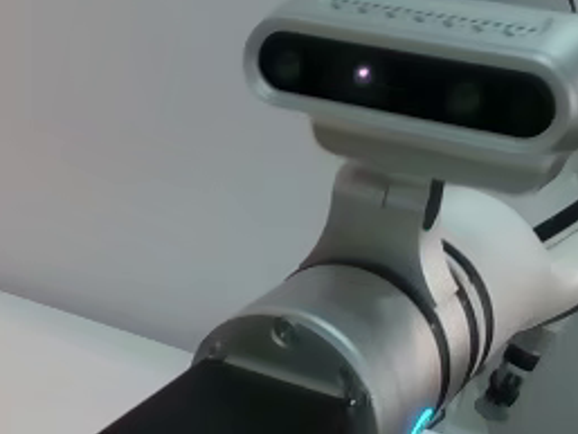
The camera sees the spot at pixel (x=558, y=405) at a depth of 2.660 m.
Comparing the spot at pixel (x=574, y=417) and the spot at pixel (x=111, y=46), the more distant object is the spot at pixel (x=574, y=417).
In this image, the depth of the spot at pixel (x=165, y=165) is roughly 0.781 m.
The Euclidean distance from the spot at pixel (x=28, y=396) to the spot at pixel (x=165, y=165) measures 0.191 m.
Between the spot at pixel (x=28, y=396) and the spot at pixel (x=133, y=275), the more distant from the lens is the spot at pixel (x=133, y=275).
